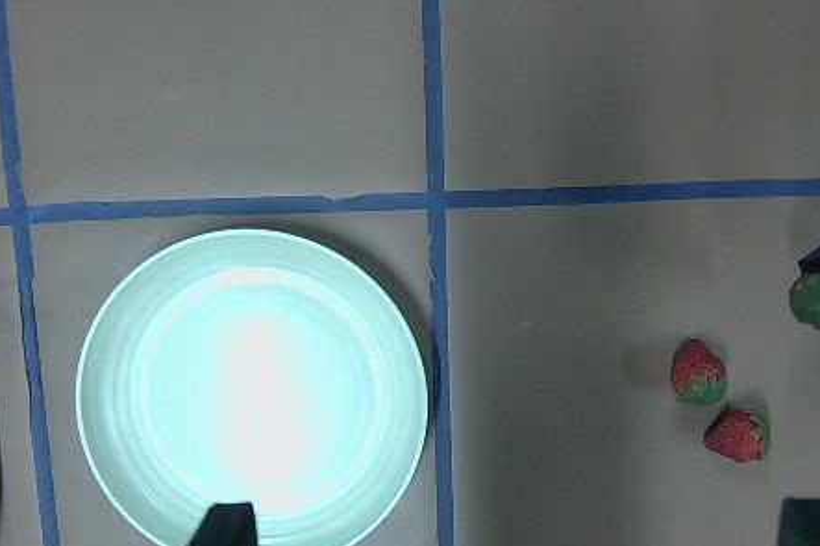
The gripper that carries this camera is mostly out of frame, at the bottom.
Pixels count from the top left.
(1) How far forward is the plate seen at (250, 369), measured from the fingertips along where the gripper points in centimetres? Just the number.
Solution: 33.1
(2) Lateral offset direction of the plate seen at (250, 369) relative to the TCP: left or right?
Solution: left
